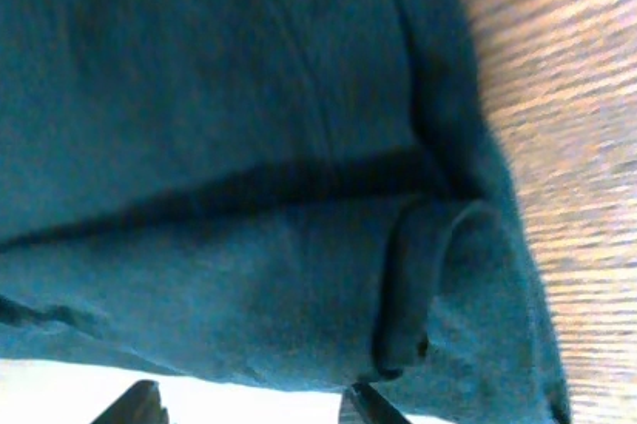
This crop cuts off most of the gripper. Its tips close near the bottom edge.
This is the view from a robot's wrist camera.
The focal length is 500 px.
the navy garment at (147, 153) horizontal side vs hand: left
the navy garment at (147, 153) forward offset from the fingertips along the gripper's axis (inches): 2.8
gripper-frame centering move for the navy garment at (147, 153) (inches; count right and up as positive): [-1.2, 1.1]
